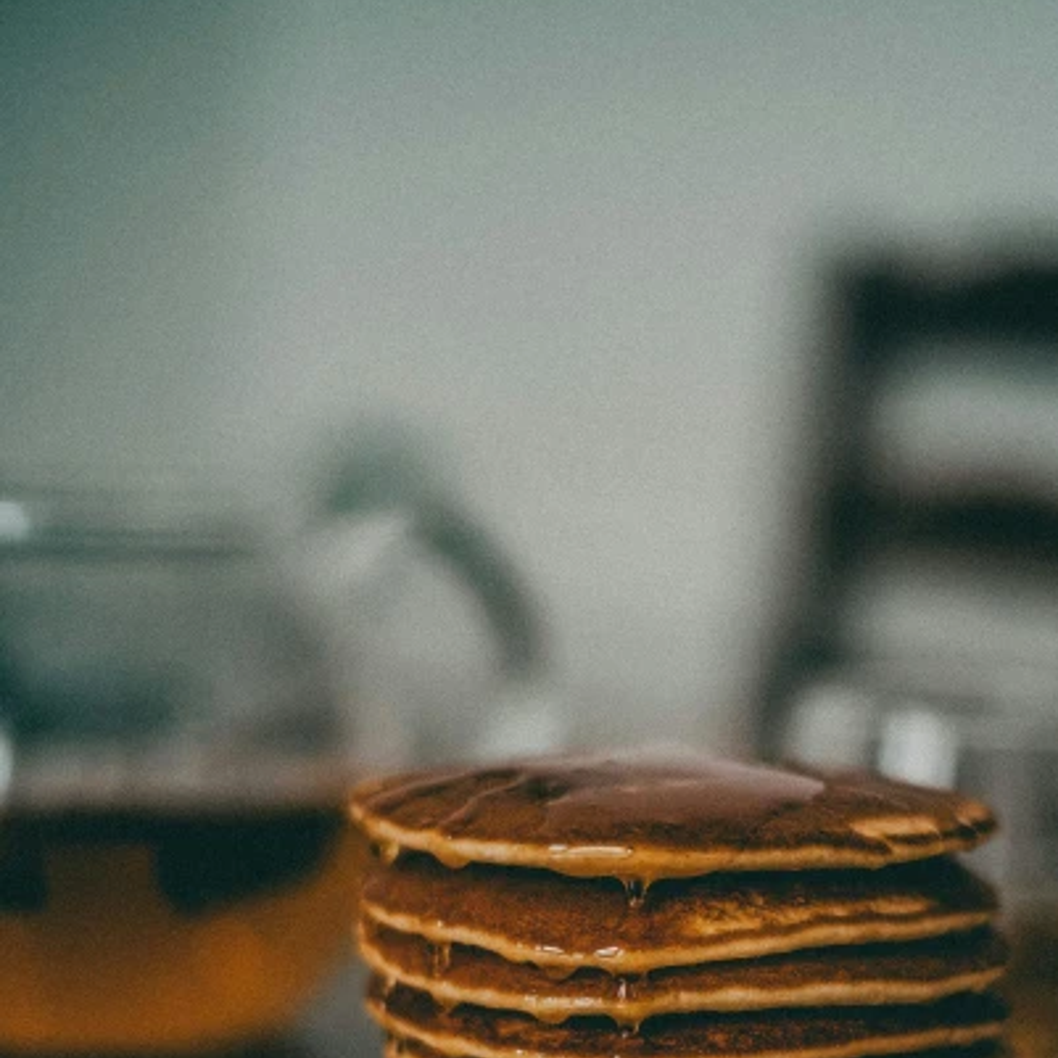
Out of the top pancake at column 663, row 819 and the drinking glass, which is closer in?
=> top pancake
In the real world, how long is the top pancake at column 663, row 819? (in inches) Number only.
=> 4.3
